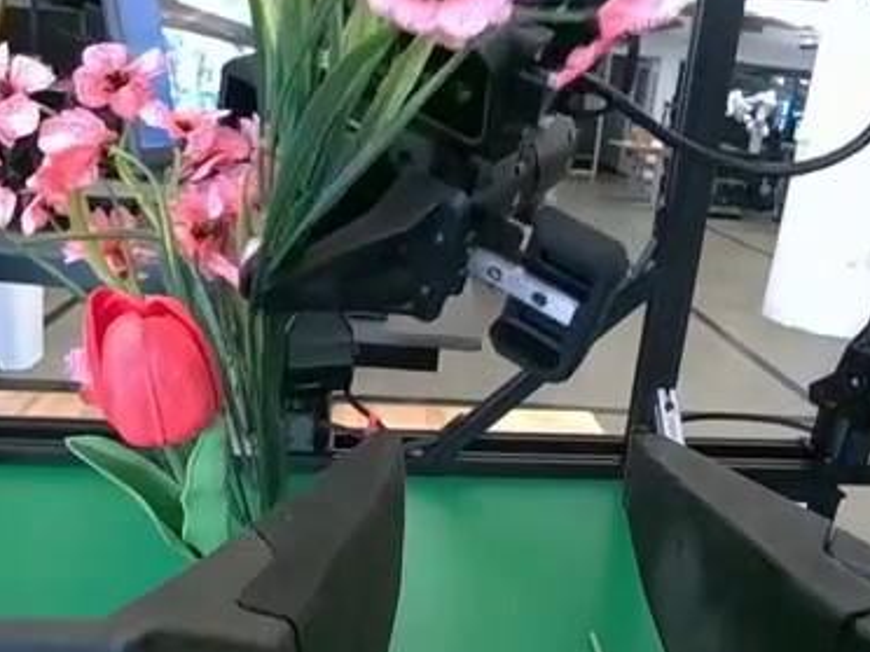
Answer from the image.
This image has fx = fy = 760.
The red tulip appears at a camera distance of 202 mm.
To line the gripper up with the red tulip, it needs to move 91 mm left.
